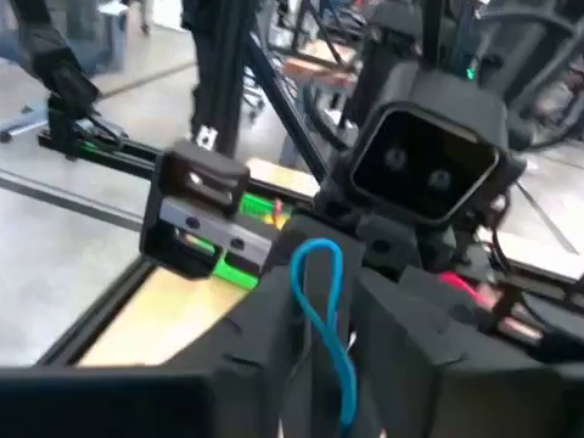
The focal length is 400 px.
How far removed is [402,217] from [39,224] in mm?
1930

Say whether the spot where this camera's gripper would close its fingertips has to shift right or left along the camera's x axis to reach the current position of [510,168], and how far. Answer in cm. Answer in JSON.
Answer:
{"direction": "right", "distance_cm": 7.0}

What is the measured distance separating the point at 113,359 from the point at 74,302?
49.54 inches

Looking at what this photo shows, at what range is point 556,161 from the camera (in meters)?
4.332

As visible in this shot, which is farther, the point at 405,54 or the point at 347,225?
the point at 405,54

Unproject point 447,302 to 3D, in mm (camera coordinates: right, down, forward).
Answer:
(54, 29, 138)

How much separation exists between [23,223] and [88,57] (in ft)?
3.781

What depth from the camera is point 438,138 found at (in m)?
0.142

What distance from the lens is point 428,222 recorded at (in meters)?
0.166

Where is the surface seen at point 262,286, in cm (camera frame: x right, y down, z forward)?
(-0.7, 1.5, 9.0)

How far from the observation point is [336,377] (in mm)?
111

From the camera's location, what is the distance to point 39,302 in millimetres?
1373

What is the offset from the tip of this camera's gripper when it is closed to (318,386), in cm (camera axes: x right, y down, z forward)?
(-0.3, 2.9, 0.0)

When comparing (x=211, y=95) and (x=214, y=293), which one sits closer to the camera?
(x=214, y=293)

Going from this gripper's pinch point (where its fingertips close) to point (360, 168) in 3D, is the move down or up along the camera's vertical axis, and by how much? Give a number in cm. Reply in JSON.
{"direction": "up", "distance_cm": 3.8}

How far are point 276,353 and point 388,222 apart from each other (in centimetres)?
10.7

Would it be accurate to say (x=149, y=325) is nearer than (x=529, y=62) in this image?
No

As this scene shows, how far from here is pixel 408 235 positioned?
0.538ft

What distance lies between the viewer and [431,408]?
0.062 metres

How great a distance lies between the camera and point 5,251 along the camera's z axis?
1.533 meters

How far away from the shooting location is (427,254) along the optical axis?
0.578 feet

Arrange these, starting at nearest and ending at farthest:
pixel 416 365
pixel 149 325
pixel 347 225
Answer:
1. pixel 416 365
2. pixel 347 225
3. pixel 149 325

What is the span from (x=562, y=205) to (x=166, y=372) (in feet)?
12.966

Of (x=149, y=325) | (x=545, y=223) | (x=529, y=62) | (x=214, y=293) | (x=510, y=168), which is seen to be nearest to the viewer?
(x=510, y=168)

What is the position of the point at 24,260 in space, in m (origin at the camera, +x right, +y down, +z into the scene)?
(-1.037, 0.163, 1.514)

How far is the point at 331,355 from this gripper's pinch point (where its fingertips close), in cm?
2.2

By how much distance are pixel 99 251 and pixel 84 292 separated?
25.2cm
